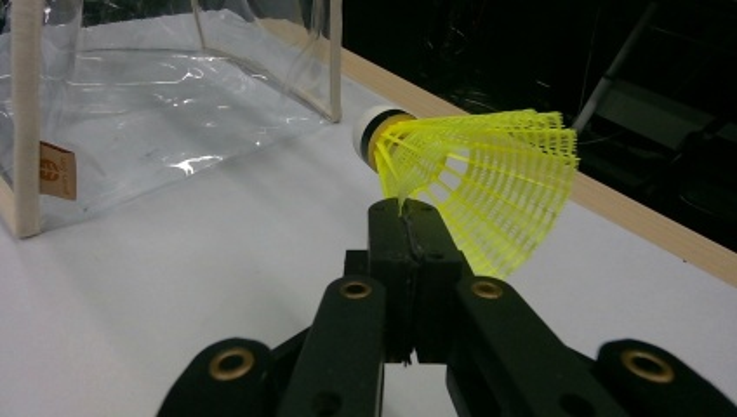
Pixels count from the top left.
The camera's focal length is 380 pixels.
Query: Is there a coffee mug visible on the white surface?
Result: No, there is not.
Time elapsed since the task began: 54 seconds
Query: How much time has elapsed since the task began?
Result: A total of 54 seconds has elapsed since the task began.
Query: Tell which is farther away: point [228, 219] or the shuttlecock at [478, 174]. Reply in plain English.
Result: I think point [228, 219].
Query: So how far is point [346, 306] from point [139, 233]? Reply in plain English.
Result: I get 8.4 inches.
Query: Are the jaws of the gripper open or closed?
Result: They are closed.
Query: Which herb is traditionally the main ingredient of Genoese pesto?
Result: Basil.
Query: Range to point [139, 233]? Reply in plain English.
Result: 9.1 inches from the camera.
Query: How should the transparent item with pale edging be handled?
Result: It should be handled gently, as its clear, flexible material may crease or scratch.
